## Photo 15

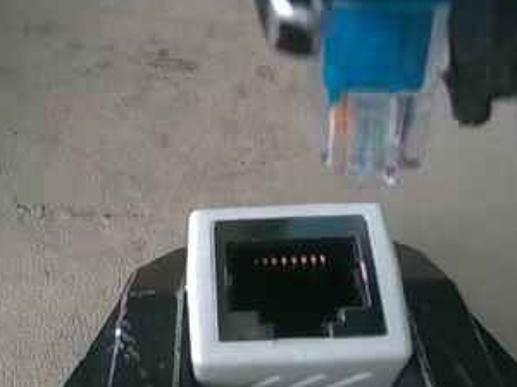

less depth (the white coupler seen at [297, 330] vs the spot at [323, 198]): the white coupler seen at [297, 330]
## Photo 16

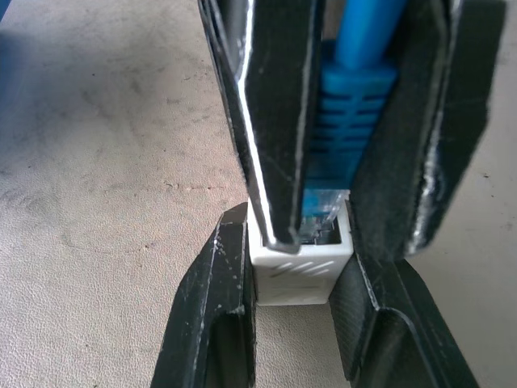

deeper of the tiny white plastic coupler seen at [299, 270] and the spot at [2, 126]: the spot at [2, 126]
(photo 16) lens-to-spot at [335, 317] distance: 0.08 m
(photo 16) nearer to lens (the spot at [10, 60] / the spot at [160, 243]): the spot at [160, 243]
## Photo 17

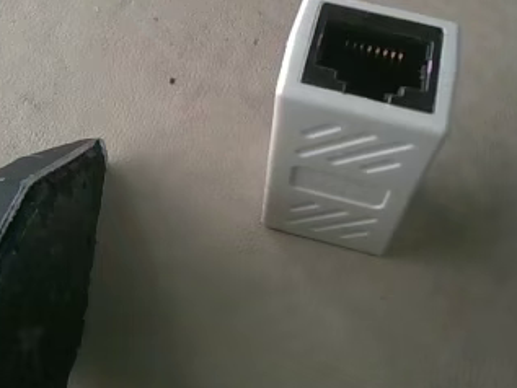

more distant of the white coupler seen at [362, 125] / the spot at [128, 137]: the spot at [128, 137]
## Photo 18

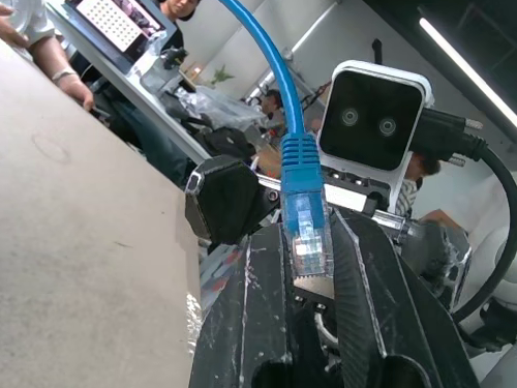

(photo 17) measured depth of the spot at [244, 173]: 0.10 m
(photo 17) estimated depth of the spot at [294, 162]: 0.08 m
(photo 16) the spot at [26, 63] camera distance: 0.13 m
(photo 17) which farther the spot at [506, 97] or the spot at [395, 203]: the spot at [506, 97]
